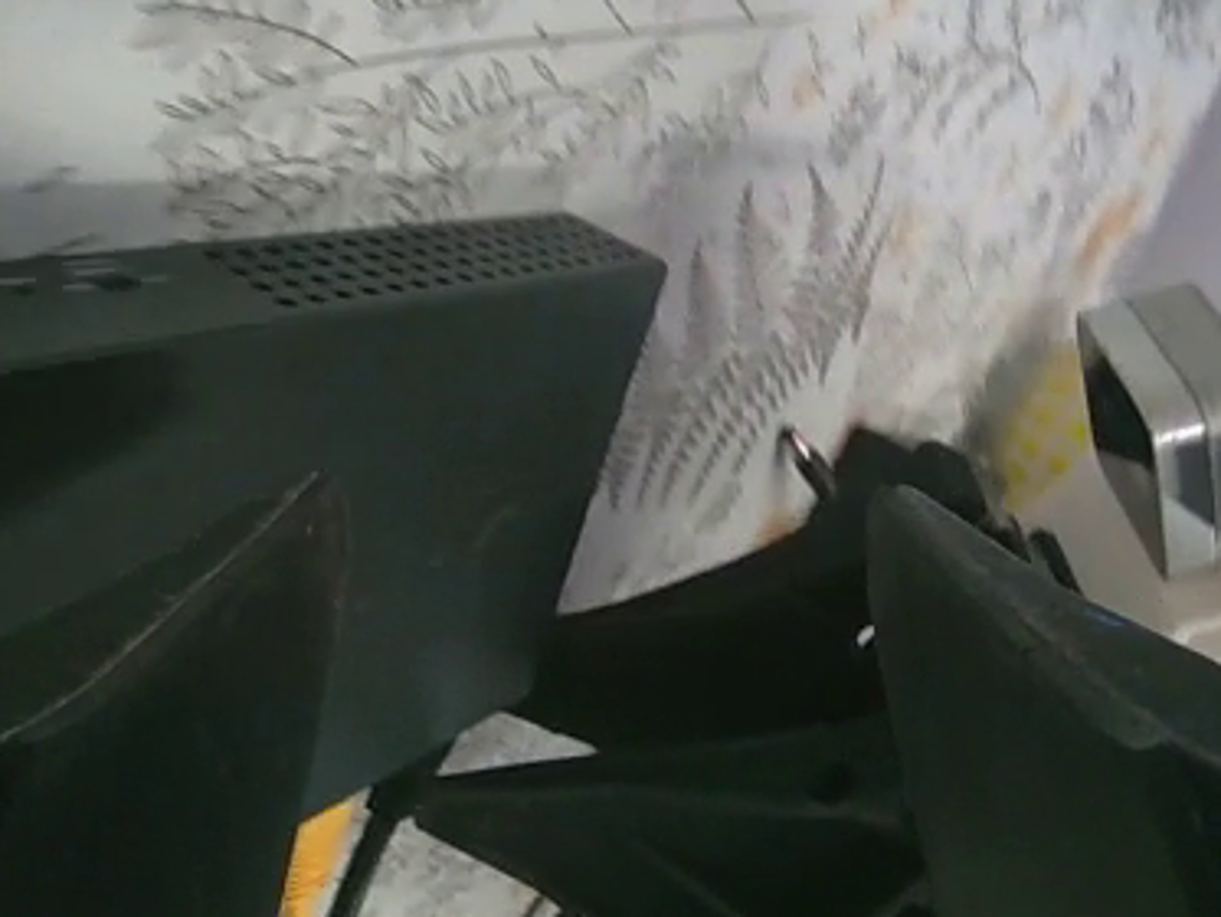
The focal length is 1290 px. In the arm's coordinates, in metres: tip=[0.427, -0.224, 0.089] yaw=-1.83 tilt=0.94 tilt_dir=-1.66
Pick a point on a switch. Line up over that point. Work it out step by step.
Switch: at (86, 404)
Going straight down, the gripper lands at: (328, 348)
Gap right in the picture: about -0.032 m
Gap up in the picture: about 0.014 m, after correcting for the viewing angle (in raw pixels, the point is below the landing spot)
Picture right, in the arm's axes = (cos(yaw), sin(yaw)) = (cos(-1.83), sin(-1.83)) = (-0.256, -0.967)
Picture up, in the arm's axes = (-sin(yaw), cos(yaw)) = (0.967, -0.256)
Move = gap right * picture right + gap up * picture up = -0.032 * (-0.256, -0.967) + 0.014 * (0.967, -0.256) = (0.022, 0.027) m
Goal = tip + move = (0.427, -0.224) + (0.022, 0.027) = (0.449, -0.197) m
Length of the move = sqrt(0.022^2 + 0.027^2) = 0.035 m
Lined up before the move (within 0.02 m)? 0.035 >= 0.02, so no
